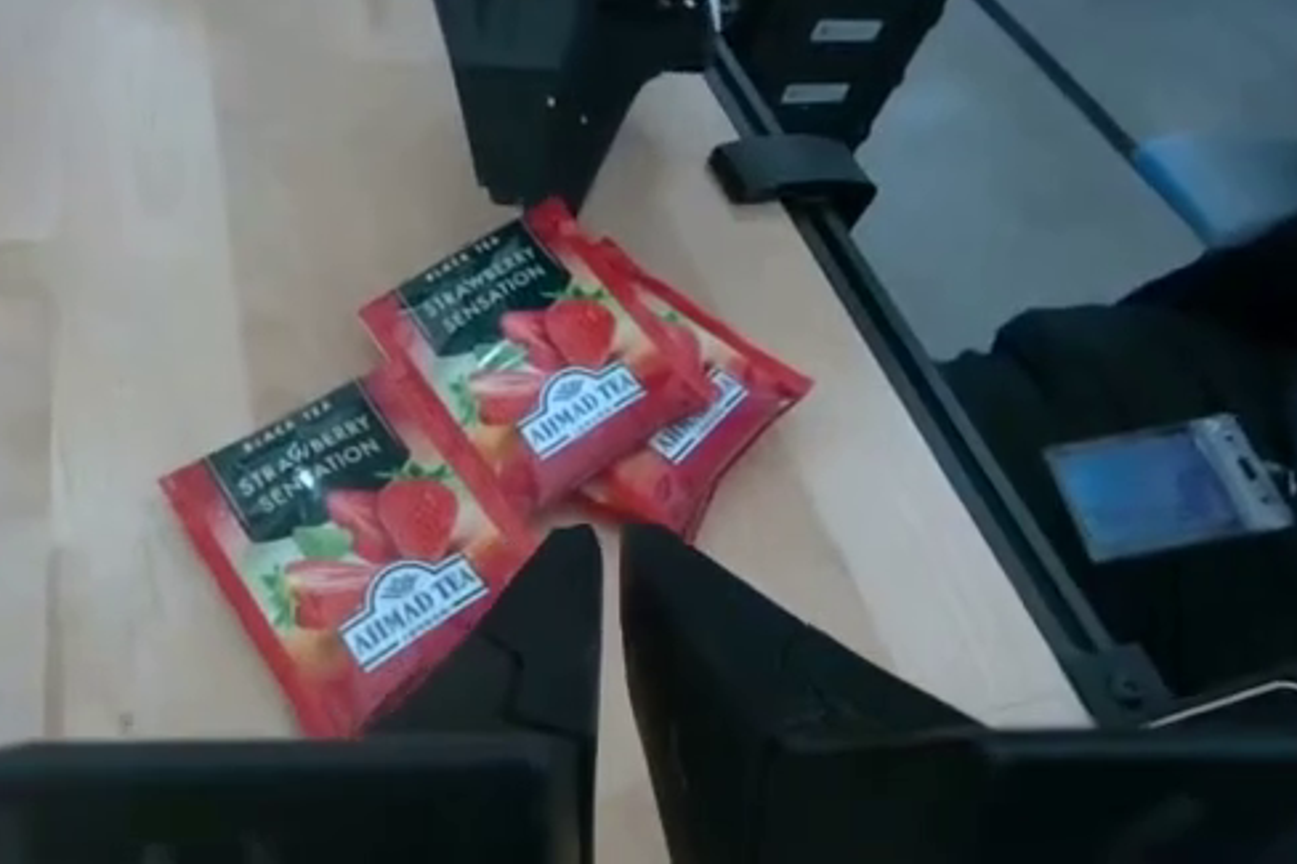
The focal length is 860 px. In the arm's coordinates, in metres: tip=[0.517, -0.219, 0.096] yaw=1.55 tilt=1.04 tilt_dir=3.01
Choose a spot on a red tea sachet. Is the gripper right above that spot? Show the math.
Red tea sachet: pixel (349, 519)
Going straight down, the gripper lands at: (495, 755)
Offset right in the image: about -0.036 m
Offset up in the image: about 0.049 m
Image right, in the arm's axes = (cos(yaw), sin(yaw)) = (cos(1.55), sin(1.55)) = (0.021, 1.000)
Image up, in the arm's axes = (-sin(yaw), cos(yaw)) = (-1.000, 0.021)
Move = offset right * image right + offset up * image up = -0.036 * (0.021, 1.000) + 0.049 * (-1.000, 0.021) = (-0.050, -0.035) m
Goal = tip + move = (0.517, -0.219) + (-0.050, -0.035) = (0.467, -0.254) m
Length of the move = sqrt((-0.050)^2 + (-0.035)^2) = 0.061 m
Lined up (within 0.02 m)? 0.061 >= 0.02, so no
